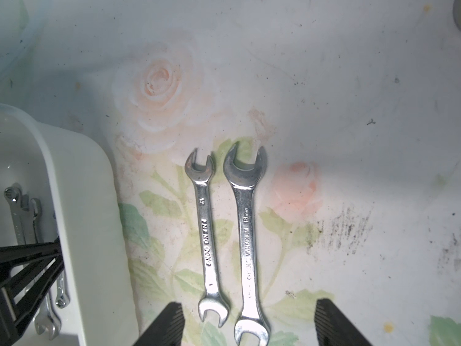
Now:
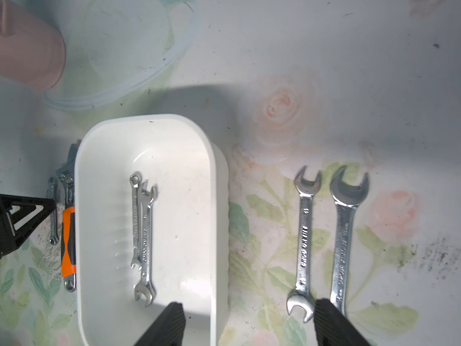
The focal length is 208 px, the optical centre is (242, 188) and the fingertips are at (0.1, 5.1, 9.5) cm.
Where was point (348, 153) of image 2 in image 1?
[238, 126]
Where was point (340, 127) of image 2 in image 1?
[225, 97]
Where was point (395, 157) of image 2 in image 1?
[287, 124]
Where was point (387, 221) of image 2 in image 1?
[289, 199]
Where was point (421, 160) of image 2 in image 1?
[314, 124]
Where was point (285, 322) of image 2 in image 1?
[203, 330]
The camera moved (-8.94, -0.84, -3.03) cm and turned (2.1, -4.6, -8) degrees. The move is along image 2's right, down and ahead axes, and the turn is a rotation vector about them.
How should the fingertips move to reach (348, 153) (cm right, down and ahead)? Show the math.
Match in image 1: (238, 126)
Lens distortion: small
With the camera's turn undone = (238, 126) rotated by (-2.1, 4.6, 8) degrees = (263, 135)
Shift in x = 263 - 348 = -85 px
Pixels from centre = 263 - 242 = 21 px
Depth = (focal length * move right - pixels from centre * move ahead) / shift = (208 * (-8.94) - 21 * (-3.03)) / (-85) = (-1859.52 - (-63.63)) / (-85) = -1795.89 / (-85) = 21.1 cm
Right of the camera ~ 10.7 cm
Down from the camera ~ -3.4 cm
Offset = (right, down, depth) - fingertips = (10.7, -3.4, 21.1) - (0.1, 5.1, 9.5) = (10.6, -8.5, 11.6) cm
Between the fingers? no
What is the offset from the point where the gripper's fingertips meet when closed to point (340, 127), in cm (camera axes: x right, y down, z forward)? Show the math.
Match in image 1: (225, 97)
Lens distortion: small
With the camera's turn undone = (225, 97) rotated by (-2.1, 4.6, 8) degrees = (254, 106)
Shift in x = 254 - 340 = -86 px
Pixels from centre = 254 - 242 = 12 px
Depth = (focal length * move right - pixels from centre * move ahead) / shift = (208 * (-8.94) - 12 * (-3.03)) / (-86) = (-1859.52 - (-36.36)) / (-86) = -1823.16 / (-86) = 21.2 cm
Right of the camera ~ 9.9 cm
Down from the camera ~ -5.9 cm
Offset = (right, down, depth) - fingertips = (9.9, -5.9, 21.2) - (0.1, 5.1, 9.5) = (9.8, -11.0, 11.7) cm
Between the fingers? no
